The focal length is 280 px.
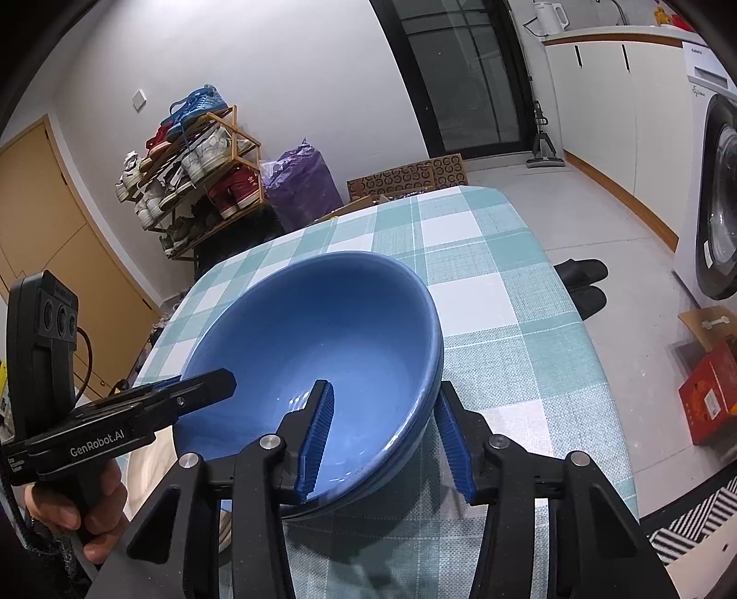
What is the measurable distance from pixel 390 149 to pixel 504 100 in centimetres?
100.8

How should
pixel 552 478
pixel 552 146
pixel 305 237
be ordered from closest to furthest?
pixel 552 478 → pixel 305 237 → pixel 552 146

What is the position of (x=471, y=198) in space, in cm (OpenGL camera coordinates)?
(14.3, 19.1, -40.5)

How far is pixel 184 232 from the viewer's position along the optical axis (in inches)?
40.76

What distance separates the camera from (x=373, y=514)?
15.6cm

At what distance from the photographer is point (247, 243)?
113.7cm

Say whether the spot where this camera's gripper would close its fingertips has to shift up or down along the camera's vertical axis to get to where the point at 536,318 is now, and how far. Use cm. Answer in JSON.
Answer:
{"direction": "up", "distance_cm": 3.7}

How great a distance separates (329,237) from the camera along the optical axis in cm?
46.3

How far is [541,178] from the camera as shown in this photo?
4.302ft

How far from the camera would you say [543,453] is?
0.480 feet

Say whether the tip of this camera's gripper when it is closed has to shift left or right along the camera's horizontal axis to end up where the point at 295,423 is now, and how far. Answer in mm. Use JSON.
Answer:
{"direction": "left", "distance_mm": 30}

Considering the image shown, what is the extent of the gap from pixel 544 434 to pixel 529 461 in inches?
4.61

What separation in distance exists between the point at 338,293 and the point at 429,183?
1.02 meters

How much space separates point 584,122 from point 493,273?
1585 mm

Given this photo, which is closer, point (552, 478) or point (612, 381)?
point (552, 478)

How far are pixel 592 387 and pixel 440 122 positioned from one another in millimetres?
1802

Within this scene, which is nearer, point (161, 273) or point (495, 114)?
point (495, 114)

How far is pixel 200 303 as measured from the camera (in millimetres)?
489

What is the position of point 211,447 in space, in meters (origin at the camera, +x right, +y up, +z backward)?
(-0.104, -0.078, -0.136)

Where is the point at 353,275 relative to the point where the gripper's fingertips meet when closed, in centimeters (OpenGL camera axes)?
(-2.0, 6.6, -6.1)

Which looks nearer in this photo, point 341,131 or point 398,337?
point 398,337

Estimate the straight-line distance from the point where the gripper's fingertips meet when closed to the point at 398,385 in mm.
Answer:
39

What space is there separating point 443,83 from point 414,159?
79.7 cm

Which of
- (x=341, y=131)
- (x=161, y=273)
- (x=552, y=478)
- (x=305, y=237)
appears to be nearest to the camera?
(x=552, y=478)

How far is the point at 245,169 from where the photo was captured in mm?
891

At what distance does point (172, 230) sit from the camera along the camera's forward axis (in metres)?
1.04

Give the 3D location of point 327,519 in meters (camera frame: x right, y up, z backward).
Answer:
(-0.038, -0.142, -0.160)
